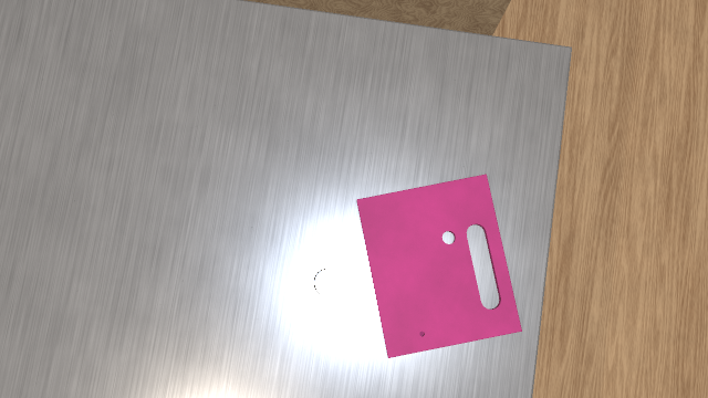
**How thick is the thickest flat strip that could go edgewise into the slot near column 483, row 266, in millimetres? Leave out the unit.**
18

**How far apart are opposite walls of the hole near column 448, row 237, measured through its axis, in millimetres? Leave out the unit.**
12

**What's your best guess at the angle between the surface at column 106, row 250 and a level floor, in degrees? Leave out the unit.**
0

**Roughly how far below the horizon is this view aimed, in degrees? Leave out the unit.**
82

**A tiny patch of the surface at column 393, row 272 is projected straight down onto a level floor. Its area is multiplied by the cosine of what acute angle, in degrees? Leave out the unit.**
0

